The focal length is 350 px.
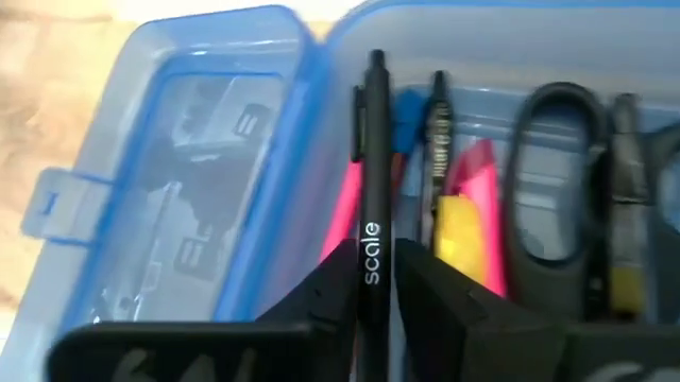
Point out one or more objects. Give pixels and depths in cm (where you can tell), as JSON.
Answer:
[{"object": "black pen", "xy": [372, 202], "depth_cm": 9.4}, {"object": "pink pen", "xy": [342, 224], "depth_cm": 12.0}, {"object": "scissors", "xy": [553, 175]}]

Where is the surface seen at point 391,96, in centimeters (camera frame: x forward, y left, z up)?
(10.5, -1.5, 3.0)

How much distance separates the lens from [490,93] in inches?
4.64

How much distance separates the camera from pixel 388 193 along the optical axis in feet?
0.314

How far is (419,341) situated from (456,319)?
0.024 m

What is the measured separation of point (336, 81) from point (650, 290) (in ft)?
0.397

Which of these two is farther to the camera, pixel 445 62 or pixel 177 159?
pixel 177 159

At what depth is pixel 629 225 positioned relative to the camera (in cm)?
8.9

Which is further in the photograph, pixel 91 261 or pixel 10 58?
pixel 10 58

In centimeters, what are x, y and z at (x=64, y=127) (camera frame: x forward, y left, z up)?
(23.5, 19.2, 4.4)

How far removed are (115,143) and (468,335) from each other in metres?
0.201

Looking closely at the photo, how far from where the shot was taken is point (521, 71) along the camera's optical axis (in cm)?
11.5

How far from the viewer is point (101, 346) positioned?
3.5cm

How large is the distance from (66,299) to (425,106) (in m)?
0.200

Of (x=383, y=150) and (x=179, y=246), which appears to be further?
(x=179, y=246)

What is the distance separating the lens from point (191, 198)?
16.3 cm

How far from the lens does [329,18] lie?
0.153m

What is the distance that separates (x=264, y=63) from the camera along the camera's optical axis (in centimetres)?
16.1
